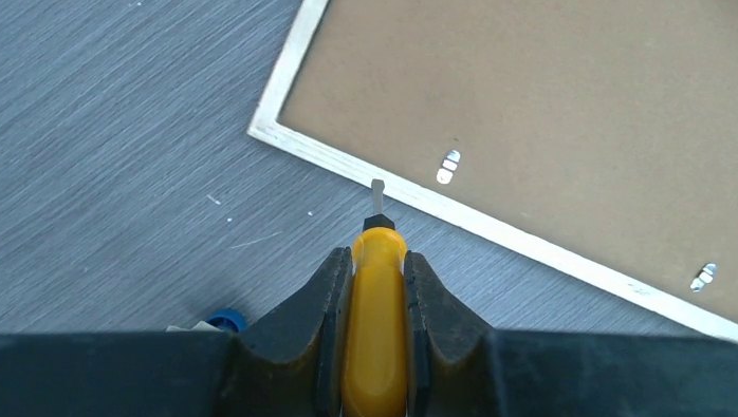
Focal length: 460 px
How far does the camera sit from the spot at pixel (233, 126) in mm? Approximately 318 mm
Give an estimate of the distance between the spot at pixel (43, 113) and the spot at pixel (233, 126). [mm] Approximately 130 mm
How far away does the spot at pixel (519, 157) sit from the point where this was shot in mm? Approximately 309 mm
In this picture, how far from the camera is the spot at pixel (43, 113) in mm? Approximately 318 mm
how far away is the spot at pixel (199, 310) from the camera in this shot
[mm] Approximately 322 mm
